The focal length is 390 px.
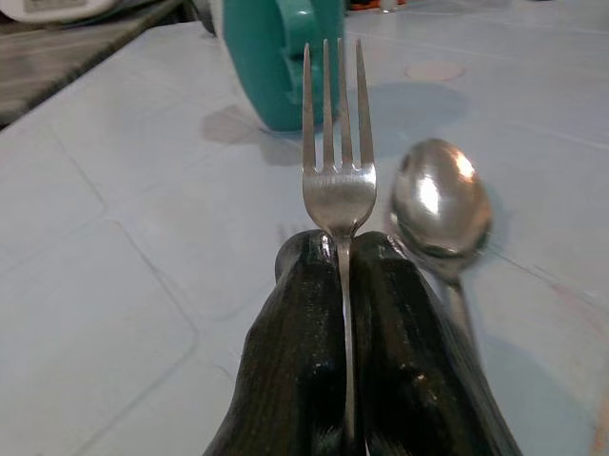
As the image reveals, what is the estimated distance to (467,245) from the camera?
131 mm

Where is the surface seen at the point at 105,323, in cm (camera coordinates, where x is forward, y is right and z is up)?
(13.6, -7.1, -3.6)

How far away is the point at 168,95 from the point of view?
1.053ft

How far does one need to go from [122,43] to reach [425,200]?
0.541 meters

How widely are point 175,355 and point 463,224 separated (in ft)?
0.347

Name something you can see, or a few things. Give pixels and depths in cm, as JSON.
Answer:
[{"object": "fork", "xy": [338, 171], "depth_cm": 12.1}, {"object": "spoon", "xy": [440, 203], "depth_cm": 13.6}]

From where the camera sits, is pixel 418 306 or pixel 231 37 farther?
pixel 231 37

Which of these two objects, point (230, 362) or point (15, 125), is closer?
point (230, 362)

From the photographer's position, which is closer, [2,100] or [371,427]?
[371,427]

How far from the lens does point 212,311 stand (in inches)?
5.28

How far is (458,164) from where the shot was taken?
14.3cm

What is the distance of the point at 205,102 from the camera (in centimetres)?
29.6

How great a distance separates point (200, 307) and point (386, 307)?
0.089 m

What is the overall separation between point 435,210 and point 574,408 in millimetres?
68

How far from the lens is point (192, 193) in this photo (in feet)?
0.642

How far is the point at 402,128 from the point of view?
0.220 meters

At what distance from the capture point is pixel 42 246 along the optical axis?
0.176m

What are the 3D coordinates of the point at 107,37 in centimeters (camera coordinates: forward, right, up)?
(53.3, -27.5, 25.8)
